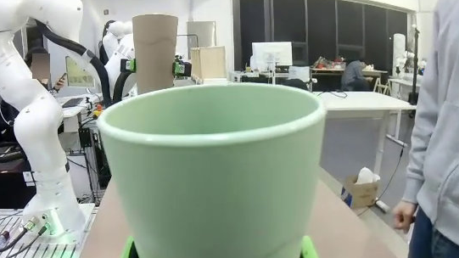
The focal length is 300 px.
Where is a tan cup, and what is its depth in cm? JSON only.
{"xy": [154, 30], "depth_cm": 52.2}
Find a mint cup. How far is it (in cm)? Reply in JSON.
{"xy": [213, 164], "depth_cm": 6.6}
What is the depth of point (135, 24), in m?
0.526
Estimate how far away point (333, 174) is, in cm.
294.4
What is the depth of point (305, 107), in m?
0.099
